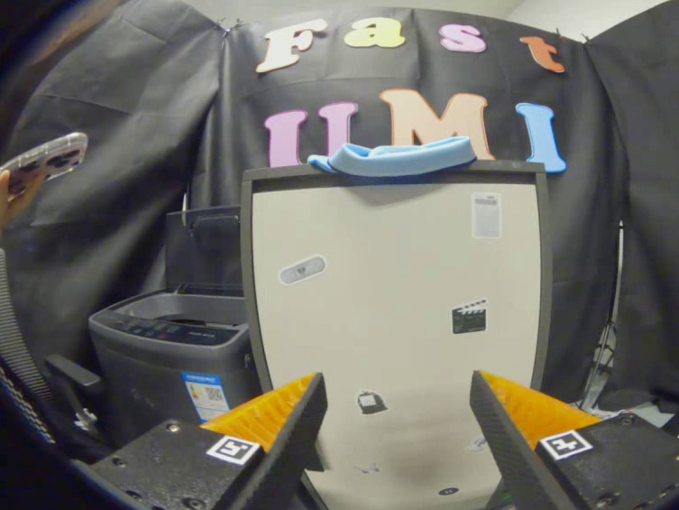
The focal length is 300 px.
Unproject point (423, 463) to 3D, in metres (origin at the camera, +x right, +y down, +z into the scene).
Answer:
(0.098, 0.345, 0.310)

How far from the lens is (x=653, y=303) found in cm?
54.7

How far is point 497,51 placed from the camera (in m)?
0.737

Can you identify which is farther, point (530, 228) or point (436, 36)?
point (436, 36)

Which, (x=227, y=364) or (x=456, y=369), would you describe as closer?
(x=456, y=369)

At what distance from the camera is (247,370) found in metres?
0.398

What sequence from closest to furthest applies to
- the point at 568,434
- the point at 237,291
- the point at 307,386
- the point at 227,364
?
the point at 568,434 → the point at 307,386 → the point at 227,364 → the point at 237,291

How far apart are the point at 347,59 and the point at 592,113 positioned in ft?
3.088

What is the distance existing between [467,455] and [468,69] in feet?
3.925

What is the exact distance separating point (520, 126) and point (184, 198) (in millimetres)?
1124

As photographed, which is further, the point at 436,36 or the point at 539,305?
the point at 436,36

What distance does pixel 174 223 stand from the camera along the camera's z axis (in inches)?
27.21

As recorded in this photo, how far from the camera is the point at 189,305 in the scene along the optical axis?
1.937 feet

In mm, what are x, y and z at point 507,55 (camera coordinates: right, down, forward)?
(571, -887, 732)

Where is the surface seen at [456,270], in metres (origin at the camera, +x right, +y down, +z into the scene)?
(0.129, 0.020, 0.308)

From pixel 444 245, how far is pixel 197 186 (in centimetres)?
85.7

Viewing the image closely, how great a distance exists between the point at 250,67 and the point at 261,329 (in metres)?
1.092

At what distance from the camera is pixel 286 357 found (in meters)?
0.338

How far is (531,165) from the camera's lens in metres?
0.289

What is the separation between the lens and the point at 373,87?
81.5cm

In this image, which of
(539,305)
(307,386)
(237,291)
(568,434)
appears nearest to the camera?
(568,434)

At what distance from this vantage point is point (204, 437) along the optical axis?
0.076 meters

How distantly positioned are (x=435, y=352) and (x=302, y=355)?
0.517 ft
